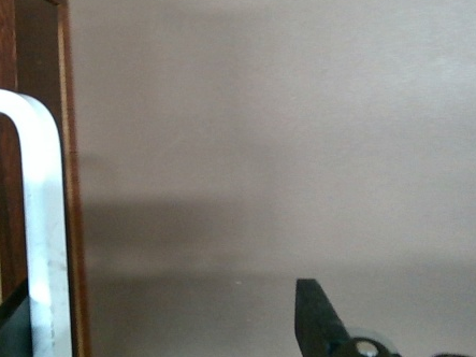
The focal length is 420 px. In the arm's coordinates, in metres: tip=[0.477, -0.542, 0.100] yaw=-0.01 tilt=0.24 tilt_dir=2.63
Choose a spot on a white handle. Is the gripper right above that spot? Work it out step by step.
White handle: pixel (39, 138)
Where the gripper would land: (218, 243)
Error right in the image ≈ -0.028 m
Error up in the image ≈ 0.063 m
Image right, in the arm's axes = (cos(yaw), sin(yaw)) = (cos(-0.01), sin(-0.01)) = (1.000, -0.010)
Image up, in the arm's axes = (-sin(yaw), cos(yaw)) = (0.010, 1.000)
Move = error right × image right + error up × image up = -0.028 × (1.000, -0.010) + 0.063 × (0.010, 1.000) = (-0.027, 0.063) m
New position = tip + move = (0.477, -0.542) + (-0.027, 0.063) = (0.450, -0.479) m
Length of the move = √((-0.027)² + 0.063²) = 0.069 m
Lined up (within 0.02 m)? 0.069 ≥ 0.02, so no
